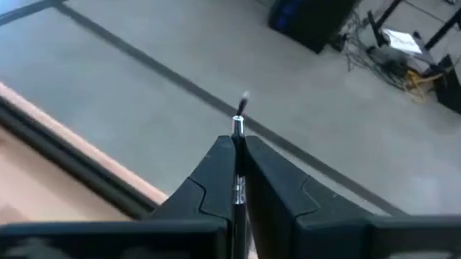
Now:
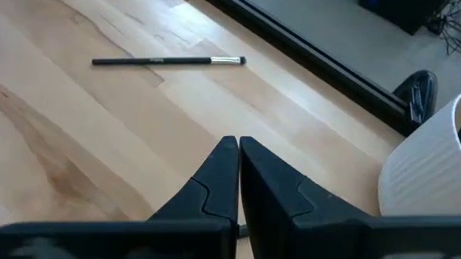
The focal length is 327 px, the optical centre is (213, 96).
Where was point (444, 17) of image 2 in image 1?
[344, 34]
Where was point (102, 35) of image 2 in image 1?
out of view
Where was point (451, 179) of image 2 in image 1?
out of view
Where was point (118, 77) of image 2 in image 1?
out of view
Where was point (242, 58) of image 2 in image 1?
hidden
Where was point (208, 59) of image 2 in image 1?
hidden
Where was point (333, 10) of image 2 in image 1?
[245, 34]
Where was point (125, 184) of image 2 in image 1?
out of view
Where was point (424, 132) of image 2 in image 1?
out of view
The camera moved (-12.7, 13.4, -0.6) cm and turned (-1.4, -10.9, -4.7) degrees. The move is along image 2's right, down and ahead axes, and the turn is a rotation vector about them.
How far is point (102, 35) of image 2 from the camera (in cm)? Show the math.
In image 1: out of view, so can't triangulate
Depth by eye: about 29.6 cm
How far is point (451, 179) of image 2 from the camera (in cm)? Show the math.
In image 1: out of view, so can't triangulate
Depth by eye: about 17.7 cm
